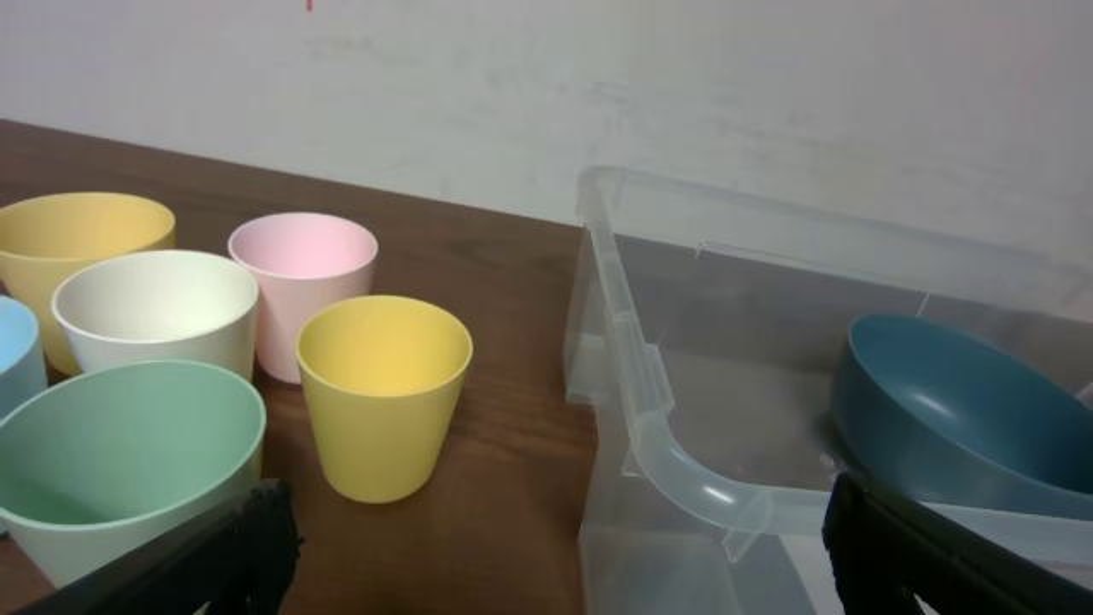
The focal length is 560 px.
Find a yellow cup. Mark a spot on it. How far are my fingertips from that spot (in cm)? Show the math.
Where the fingertips would meet: pixel (545, 505), depth ≈ 9.5 cm
Yellow cup: pixel (385, 349), depth ≈ 29.3 cm
Ahead = object depth − fingertip depth = 29.3 − 9.5 = 19.8 cm
Right of the fingertips ≈ -8.7 cm
Down from the fingertips ≈ -1.2 cm
Distance = √(ahead² + right² + down²) = √(19.8² + (-8.7)² + (-1.2)²) = 21.7 cm
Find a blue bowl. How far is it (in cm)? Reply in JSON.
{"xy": [943, 390], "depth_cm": 40.9}
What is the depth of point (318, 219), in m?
0.342
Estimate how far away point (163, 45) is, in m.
0.521
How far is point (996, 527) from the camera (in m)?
0.166
